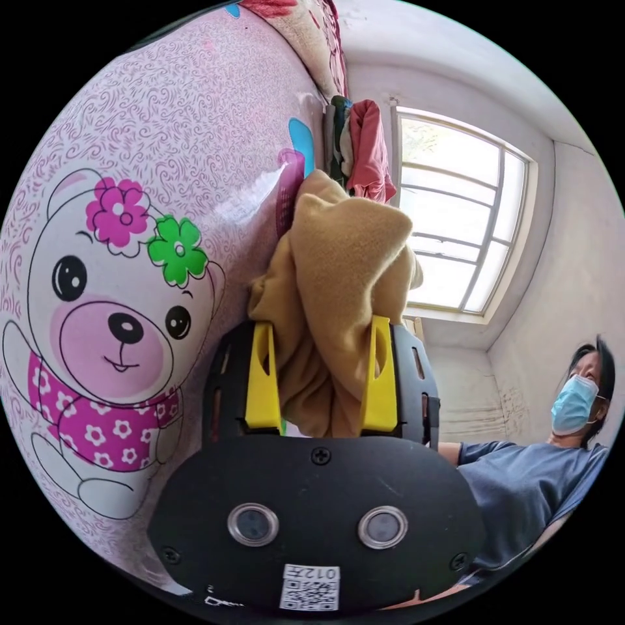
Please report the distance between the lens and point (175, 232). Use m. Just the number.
0.066
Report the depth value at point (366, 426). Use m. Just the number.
0.061
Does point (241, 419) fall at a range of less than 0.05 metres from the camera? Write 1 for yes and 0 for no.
0
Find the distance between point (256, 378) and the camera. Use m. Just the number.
0.077
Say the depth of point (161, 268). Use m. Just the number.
0.062
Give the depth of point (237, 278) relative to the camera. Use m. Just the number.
0.118
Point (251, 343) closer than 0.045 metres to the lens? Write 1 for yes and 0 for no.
0
